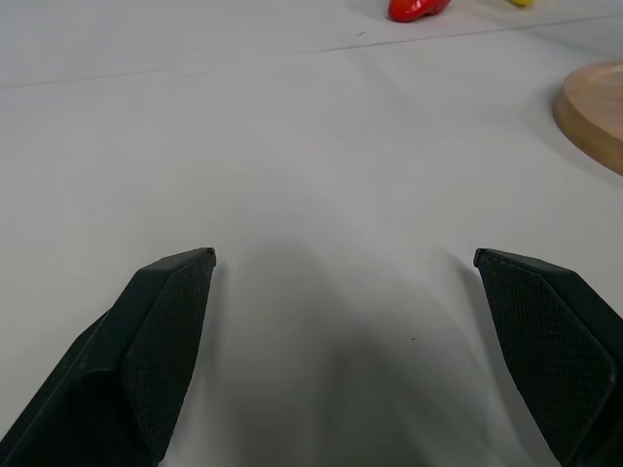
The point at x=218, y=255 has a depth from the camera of twelve centimetres.
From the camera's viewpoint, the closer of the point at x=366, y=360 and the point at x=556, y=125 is the point at x=366, y=360.
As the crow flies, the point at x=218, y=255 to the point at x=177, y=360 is five centimetres.
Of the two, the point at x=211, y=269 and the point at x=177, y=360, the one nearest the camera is the point at x=177, y=360.
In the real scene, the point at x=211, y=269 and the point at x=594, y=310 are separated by eight centimetres, point to point.
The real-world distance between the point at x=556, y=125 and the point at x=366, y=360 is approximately seventeen centimetres.
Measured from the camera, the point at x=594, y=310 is six centimetres away.
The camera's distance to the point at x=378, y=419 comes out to nine centimetres.
